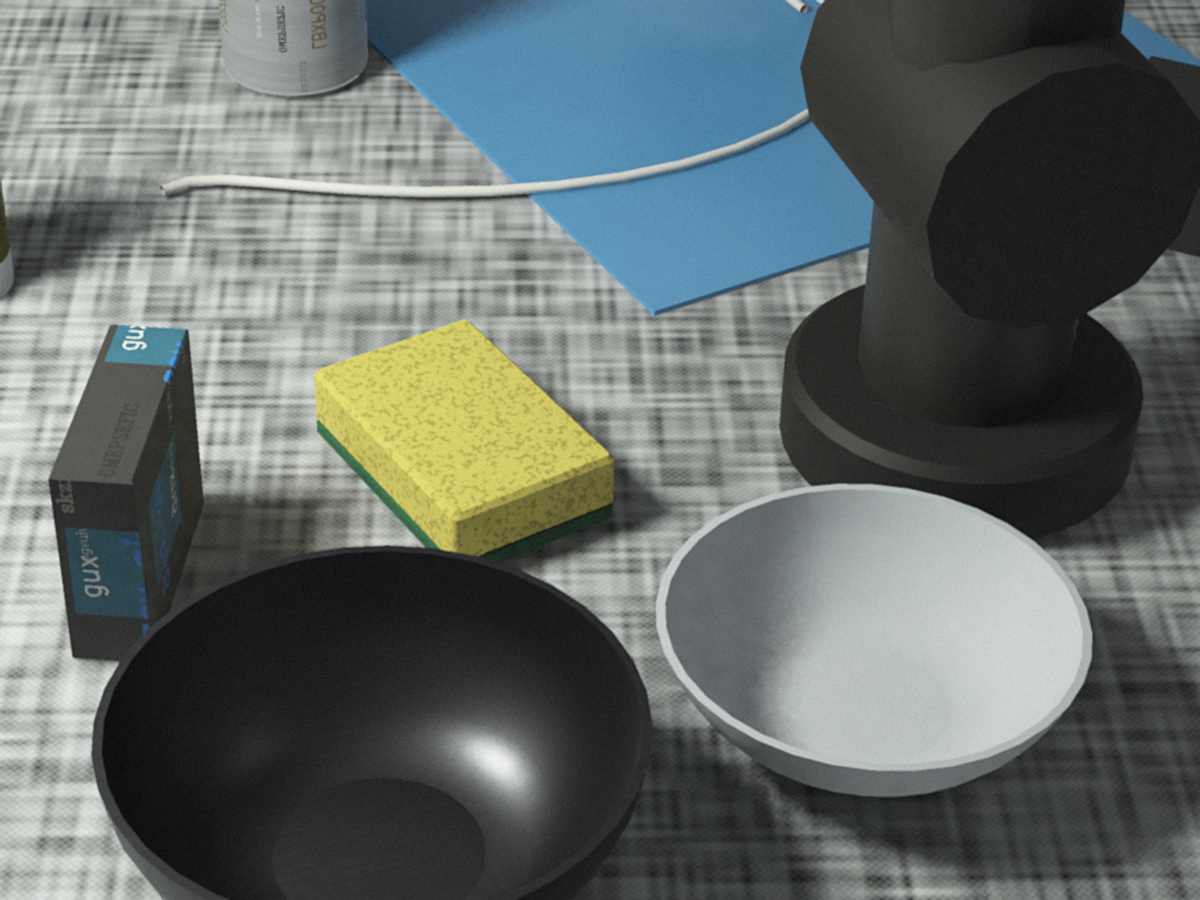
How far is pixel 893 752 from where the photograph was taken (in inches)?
33.67

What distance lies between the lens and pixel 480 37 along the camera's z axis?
123.6 cm

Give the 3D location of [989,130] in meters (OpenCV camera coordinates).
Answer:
(0.125, -0.102, 0.843)

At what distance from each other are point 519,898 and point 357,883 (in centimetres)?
9.4

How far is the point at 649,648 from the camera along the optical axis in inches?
35.40

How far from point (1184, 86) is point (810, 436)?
0.267 m

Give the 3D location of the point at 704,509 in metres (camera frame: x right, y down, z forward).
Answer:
(0.038, 0.022, 0.960)

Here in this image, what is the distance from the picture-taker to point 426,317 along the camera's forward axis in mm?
1055

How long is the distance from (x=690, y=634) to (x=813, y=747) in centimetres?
5.5

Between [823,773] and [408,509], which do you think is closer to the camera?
[823,773]

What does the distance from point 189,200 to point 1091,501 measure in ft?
1.348

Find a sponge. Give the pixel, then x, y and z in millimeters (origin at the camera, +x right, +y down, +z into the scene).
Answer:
(464, 444), at (-48, -2, 941)

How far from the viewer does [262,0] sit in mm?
1158

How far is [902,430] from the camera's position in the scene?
3.093ft

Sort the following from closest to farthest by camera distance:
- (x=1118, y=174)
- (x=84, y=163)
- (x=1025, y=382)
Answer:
(x=1118, y=174) < (x=1025, y=382) < (x=84, y=163)

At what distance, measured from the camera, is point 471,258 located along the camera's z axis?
1.090m

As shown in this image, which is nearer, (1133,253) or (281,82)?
(1133,253)

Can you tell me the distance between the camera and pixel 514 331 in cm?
104.8
